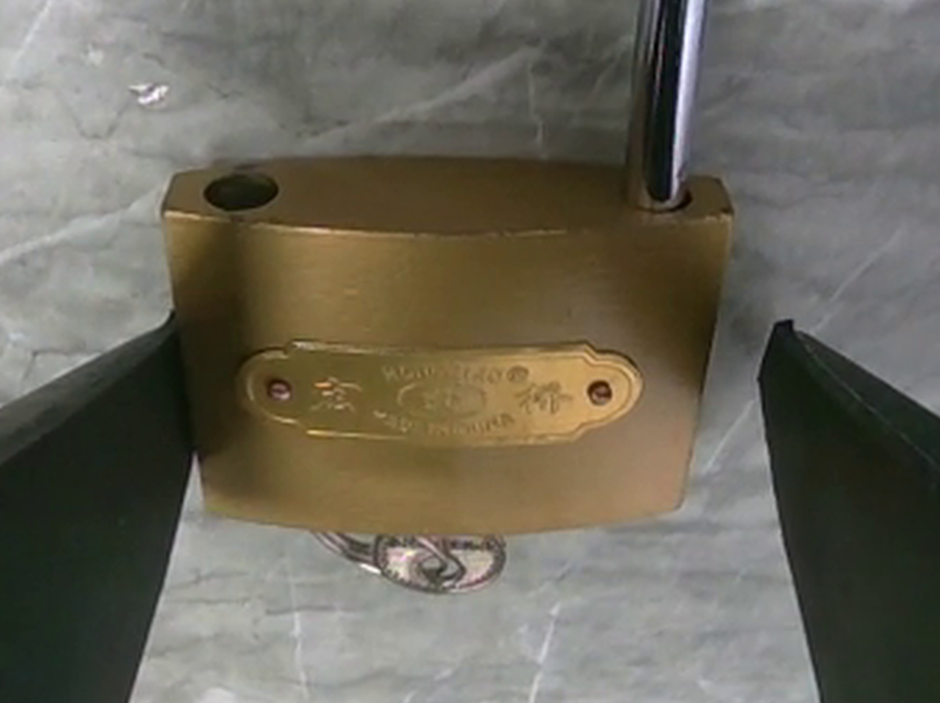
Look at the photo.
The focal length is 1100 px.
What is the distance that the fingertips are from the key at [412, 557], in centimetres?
The gap is 3.8cm.
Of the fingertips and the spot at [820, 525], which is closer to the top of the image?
The fingertips are closer to the top edge than the spot at [820, 525].
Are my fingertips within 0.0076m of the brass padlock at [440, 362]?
no
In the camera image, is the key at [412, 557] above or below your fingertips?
The key at [412, 557] appears below the fingertips in the camera image.
